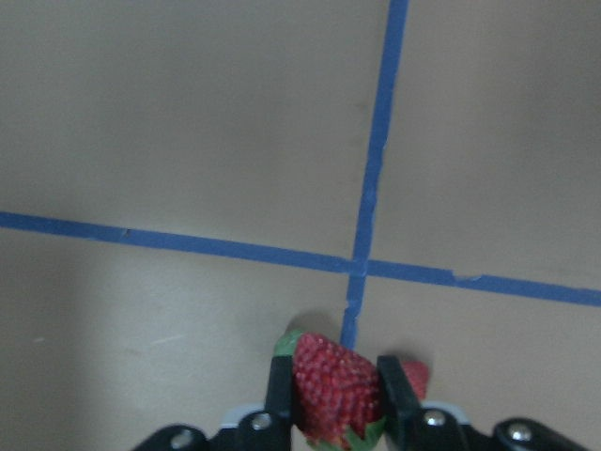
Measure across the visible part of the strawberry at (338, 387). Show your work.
Actual span ~ 2.7 cm
Edges: (297, 399), (377, 376)
Span in pixels = sqrt((377 - 297)**2 + (399 - 376)**2) = 83 px
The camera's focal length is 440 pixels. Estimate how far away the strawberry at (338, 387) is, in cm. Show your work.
Distance = focal length * actual span / span in pixels = 440 * 2.7 / 83 = 14.3 cm
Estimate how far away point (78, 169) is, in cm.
25.1
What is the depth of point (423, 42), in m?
0.234
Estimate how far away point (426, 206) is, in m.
0.246
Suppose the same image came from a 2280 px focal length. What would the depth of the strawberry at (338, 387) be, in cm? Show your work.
Distance = focal length * actual span / span in pixels = 2280 * 2.7 / 83 = 74.2 cm
